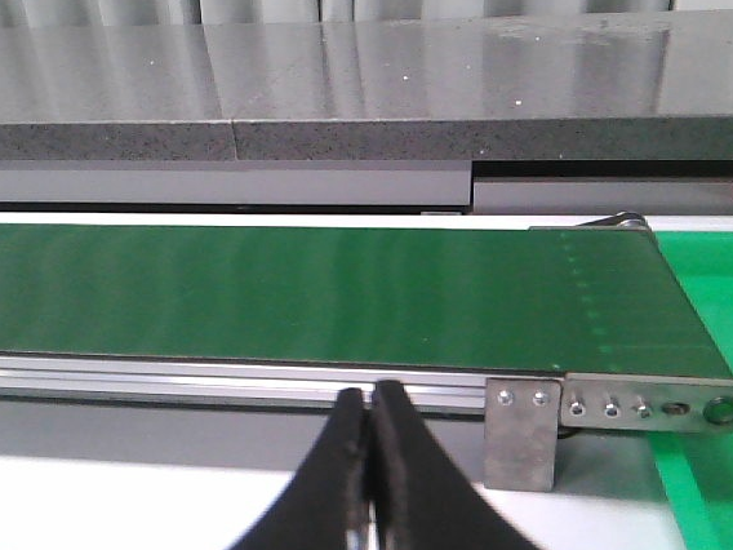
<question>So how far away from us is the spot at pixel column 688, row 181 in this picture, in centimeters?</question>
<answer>Roughly 52.6 cm.</answer>
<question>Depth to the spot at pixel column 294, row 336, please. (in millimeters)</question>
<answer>Roughly 320 mm.</answer>
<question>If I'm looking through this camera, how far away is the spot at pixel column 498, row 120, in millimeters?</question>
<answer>Roughly 516 mm.</answer>
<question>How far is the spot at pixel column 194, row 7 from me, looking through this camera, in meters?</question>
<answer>Roughly 1.012 m.</answer>
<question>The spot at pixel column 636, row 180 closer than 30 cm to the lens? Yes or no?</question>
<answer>No.</answer>
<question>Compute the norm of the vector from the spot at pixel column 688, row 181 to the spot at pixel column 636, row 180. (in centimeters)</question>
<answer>Roughly 4.1 cm.</answer>
